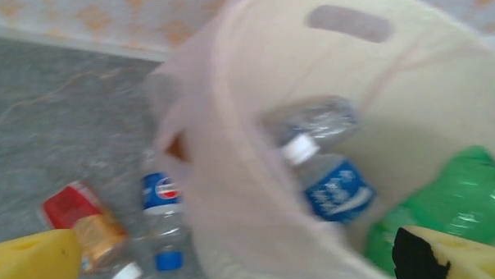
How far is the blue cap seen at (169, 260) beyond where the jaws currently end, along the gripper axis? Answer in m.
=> Roughly 0.194m.
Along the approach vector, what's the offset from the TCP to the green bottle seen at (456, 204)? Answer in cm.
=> Estimated 10.8cm.
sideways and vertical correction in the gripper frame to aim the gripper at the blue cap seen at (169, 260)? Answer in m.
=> Shift 0.074m left and 0.228m down.
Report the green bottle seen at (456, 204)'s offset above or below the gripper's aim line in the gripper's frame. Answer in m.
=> Move 0.073m down.
